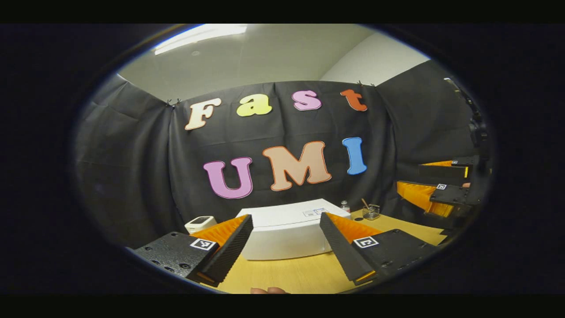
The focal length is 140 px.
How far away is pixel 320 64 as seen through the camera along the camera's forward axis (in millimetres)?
1537

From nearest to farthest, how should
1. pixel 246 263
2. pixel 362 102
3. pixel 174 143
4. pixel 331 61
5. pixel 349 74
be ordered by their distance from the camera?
1. pixel 246 263
2. pixel 174 143
3. pixel 362 102
4. pixel 349 74
5. pixel 331 61

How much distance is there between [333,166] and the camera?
747mm

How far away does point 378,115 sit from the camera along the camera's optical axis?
759mm

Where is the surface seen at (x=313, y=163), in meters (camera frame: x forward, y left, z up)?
(0.733, -0.166, -0.009)

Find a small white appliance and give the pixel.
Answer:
[201, 223]

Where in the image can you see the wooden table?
(291, 274)

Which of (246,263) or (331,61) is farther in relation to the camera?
(331,61)

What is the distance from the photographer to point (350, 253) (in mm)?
63

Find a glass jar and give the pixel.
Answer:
(370, 212)

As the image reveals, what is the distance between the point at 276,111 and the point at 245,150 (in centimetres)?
29.1

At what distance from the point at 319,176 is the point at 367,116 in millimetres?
591

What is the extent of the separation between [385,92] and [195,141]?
1395 millimetres

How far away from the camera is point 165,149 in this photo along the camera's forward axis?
649 mm

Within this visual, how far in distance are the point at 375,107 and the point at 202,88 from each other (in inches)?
84.73

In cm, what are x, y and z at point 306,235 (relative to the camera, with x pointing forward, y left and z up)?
(37.8, -7.4, -25.8)

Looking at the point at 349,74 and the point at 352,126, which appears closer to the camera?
the point at 352,126

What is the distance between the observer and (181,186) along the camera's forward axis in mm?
664

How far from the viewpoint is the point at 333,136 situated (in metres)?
0.754

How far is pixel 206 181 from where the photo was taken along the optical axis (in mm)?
681

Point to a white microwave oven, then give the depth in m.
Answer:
(287, 232), 0.378 m
